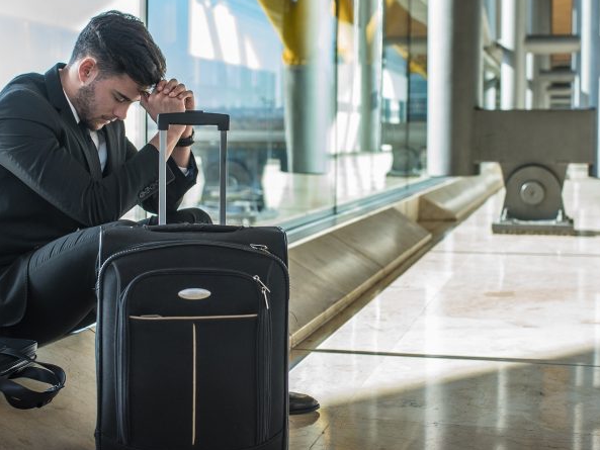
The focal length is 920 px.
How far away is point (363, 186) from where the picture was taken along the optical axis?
10.3 m

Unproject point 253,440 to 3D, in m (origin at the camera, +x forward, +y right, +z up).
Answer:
(2.33, -0.12, -0.54)

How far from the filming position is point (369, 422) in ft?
10.2

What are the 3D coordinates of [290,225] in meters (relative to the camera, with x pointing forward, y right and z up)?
(7.05, -0.07, 0.00)

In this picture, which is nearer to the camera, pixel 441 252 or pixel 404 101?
pixel 441 252

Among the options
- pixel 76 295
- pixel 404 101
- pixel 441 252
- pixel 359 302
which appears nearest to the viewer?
pixel 76 295

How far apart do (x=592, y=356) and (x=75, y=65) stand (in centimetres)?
258

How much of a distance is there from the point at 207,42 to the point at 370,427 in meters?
2.95

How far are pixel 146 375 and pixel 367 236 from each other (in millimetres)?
4766

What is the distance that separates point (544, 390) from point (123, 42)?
2028 millimetres

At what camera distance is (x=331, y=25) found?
828cm

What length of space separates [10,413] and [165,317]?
612mm

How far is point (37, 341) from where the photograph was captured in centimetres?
287

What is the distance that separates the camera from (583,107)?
9166mm

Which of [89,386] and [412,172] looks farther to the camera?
[412,172]

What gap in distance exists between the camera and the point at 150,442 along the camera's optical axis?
2.30 metres

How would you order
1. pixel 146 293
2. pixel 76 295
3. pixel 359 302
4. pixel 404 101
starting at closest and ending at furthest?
pixel 146 293 → pixel 76 295 → pixel 359 302 → pixel 404 101

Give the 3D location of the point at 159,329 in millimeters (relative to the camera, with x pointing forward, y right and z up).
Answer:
(2236, -340, -252)

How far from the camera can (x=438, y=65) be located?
8.40 meters

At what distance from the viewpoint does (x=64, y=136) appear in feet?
8.95

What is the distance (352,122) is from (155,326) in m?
7.54

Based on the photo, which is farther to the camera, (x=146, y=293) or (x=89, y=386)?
(x=89, y=386)

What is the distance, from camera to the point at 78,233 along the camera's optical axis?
2.60 metres
